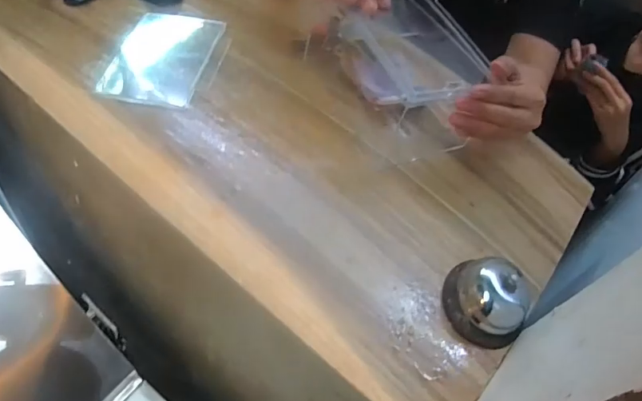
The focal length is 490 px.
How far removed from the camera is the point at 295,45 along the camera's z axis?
566 mm

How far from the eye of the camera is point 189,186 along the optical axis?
0.425 metres

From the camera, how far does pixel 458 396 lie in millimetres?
362

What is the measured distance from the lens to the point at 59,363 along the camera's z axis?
0.523m

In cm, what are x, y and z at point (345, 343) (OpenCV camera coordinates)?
(2.0, 11.0, 37.1)

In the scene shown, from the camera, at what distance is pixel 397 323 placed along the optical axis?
1.272ft

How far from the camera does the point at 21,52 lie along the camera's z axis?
1.673 feet

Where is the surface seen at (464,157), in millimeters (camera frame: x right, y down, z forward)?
(152, -50, 513)

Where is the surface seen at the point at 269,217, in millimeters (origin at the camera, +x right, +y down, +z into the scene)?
(-44, 14, 422)

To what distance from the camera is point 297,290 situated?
0.389 meters

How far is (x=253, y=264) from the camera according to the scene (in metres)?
0.394

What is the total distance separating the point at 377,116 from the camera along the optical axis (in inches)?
20.33
